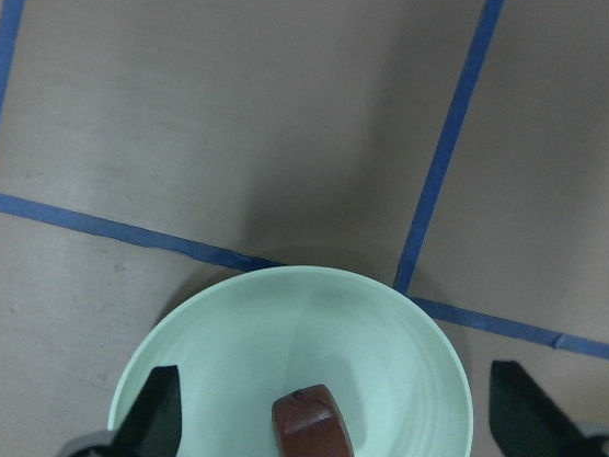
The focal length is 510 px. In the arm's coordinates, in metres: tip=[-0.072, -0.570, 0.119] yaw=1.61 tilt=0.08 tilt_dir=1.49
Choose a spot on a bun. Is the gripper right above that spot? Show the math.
Bun: pixel (311, 427)
Going straight down, the gripper lands at: (300, 281)
Offset right in the image ≈ 0.001 m
Offset up in the image ≈ -0.069 m
Image right, in the arm's axes = (cos(yaw), sin(yaw)) = (cos(1.61), sin(1.61)) = (-0.039, 0.999)
Image up, in the arm's axes = (-sin(yaw), cos(yaw)) = (-0.999, -0.039)
Move = offset right × image right + offset up × image up = 0.001 × (-0.039, 0.999) + (-0.069) × (-0.999, -0.039) = (0.069, 0.004) m
New position = tip + move = (-0.072, -0.570) + (0.069, 0.004) = (-0.003, -0.566) m
Distance to move = √(0.069² + 0.004²) = 0.069 m
Lined up (within 0.02 m)? 0.069 ≥ 0.02, so no
